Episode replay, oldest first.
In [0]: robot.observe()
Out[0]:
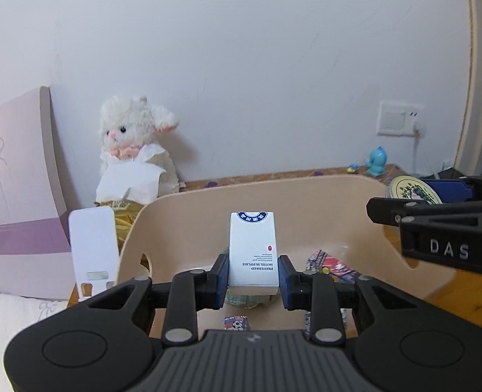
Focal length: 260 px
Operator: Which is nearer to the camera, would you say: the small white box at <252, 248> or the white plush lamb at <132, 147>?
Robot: the small white box
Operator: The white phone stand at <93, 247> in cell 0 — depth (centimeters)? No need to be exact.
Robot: approximately 26 cm
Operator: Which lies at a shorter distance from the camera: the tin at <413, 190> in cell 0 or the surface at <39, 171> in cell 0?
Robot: the tin at <413, 190> in cell 0
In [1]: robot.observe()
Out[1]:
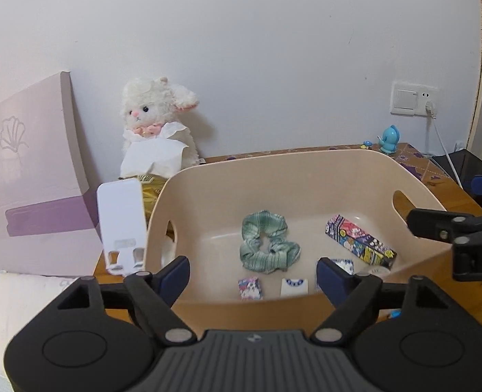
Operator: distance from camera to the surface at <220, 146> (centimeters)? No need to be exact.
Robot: approximately 60 cm
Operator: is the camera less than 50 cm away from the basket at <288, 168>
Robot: yes
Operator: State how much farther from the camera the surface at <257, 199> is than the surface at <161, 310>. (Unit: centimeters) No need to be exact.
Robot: approximately 28 cm
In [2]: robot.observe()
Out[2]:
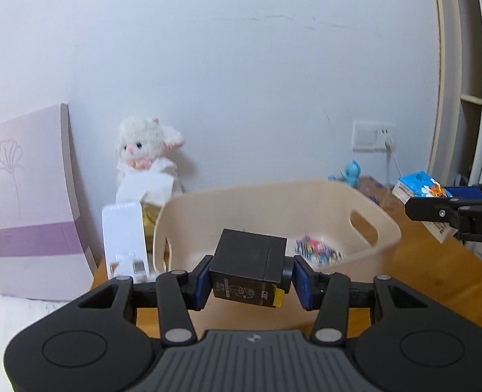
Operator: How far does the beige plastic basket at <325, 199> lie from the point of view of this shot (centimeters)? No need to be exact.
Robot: approximately 43 cm
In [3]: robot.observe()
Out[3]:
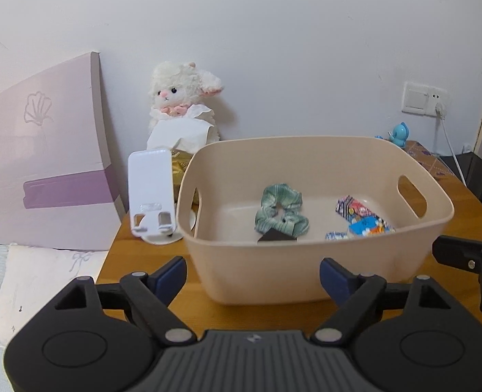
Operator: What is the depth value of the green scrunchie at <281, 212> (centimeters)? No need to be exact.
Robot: approximately 37 cm
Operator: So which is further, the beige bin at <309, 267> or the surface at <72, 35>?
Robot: the surface at <72, 35>
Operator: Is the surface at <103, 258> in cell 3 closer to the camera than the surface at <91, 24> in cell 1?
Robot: no
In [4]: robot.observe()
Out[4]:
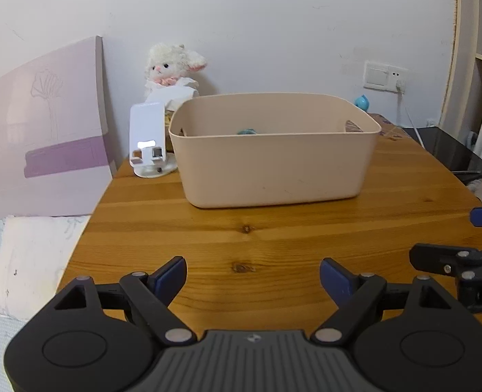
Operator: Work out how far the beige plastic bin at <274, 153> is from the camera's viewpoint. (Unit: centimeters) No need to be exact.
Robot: approximately 30 cm
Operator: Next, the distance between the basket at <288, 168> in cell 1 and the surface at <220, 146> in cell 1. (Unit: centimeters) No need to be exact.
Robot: approximately 30 cm
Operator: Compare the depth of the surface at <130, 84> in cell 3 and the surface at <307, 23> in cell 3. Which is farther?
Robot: the surface at <130, 84> in cell 3
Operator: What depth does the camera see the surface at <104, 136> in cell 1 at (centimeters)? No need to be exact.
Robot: approximately 55 cm
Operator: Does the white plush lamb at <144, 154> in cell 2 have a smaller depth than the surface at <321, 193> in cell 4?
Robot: no
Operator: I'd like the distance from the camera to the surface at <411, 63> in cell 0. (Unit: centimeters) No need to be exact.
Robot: approximately 49 cm
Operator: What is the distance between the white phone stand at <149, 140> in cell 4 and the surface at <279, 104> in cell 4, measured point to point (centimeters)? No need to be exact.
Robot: approximately 25 cm
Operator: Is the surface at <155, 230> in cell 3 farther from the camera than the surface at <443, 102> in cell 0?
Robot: no
